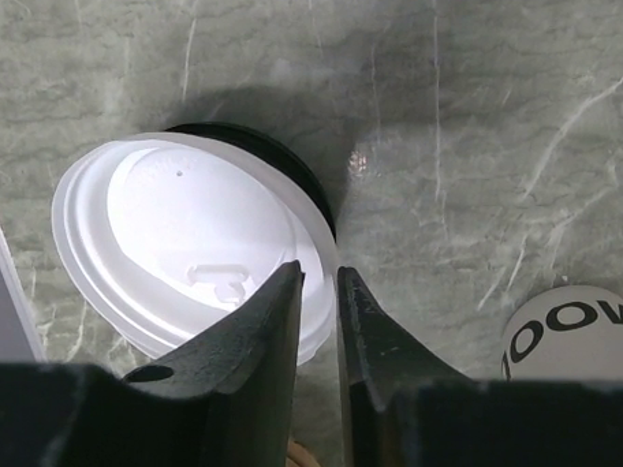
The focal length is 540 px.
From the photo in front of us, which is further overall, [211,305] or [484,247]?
[484,247]

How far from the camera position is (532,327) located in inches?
8.55

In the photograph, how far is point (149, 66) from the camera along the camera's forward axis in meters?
0.201

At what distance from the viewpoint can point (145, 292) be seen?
0.641 feet

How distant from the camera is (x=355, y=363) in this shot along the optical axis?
8.1cm

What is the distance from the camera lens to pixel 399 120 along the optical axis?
0.201 metres

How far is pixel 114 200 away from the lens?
179 mm

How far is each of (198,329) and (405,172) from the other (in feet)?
0.324

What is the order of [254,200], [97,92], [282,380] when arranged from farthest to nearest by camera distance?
[97,92] > [254,200] > [282,380]

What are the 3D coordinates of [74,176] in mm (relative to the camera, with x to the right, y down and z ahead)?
(-72, -18, 166)

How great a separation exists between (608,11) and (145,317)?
7.66 inches

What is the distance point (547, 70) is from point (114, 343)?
0.231 m

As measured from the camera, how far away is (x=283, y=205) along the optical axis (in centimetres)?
16.1

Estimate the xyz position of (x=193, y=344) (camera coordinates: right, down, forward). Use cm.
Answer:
(-2.0, 1.8, 9.1)

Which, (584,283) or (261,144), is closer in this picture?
(261,144)

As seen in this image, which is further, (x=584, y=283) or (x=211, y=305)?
(x=584, y=283)

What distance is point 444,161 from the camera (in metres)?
0.207

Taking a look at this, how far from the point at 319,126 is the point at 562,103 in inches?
3.59

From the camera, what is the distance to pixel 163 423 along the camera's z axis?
0.151ft

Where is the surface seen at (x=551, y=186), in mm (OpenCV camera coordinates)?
(95, -19, 207)

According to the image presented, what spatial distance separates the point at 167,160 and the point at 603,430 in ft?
0.488

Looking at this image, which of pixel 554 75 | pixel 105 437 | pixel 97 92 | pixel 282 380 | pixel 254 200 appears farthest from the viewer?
pixel 97 92

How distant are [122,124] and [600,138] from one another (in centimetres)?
18.6
